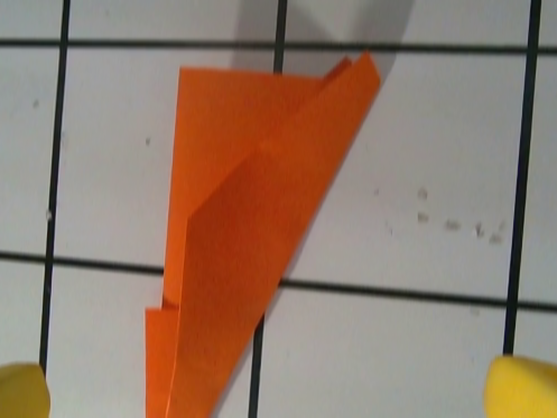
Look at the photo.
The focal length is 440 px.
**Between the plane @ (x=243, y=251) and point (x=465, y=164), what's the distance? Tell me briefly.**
They're about 3.7in apart.

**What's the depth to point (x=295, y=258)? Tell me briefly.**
Close to 7.4in.

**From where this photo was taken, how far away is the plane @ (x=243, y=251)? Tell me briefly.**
The plane @ (x=243, y=251) sits about 6.7in away.

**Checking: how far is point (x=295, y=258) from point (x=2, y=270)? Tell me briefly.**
The distance is about 5.4in.

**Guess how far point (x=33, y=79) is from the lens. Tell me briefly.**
I'd estimate 7.9in.

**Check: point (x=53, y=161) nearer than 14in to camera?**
yes

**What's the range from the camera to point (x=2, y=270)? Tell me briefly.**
Roughly 7.9in.

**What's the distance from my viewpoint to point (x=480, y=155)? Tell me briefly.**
I'd say 7.1in.

